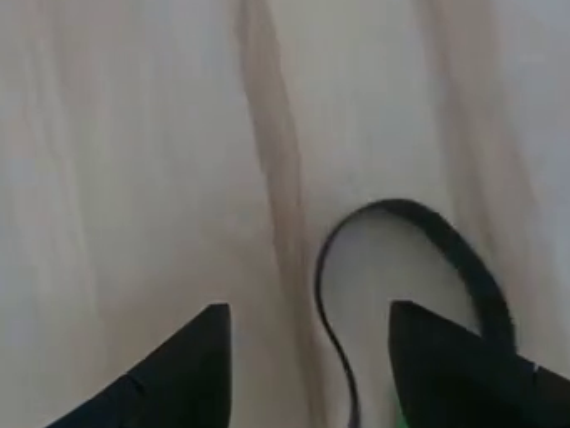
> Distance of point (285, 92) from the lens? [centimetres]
14.1 centimeters
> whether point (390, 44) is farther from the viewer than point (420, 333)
Yes
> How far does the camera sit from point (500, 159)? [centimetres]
14.5 centimeters
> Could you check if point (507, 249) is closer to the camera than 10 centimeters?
No
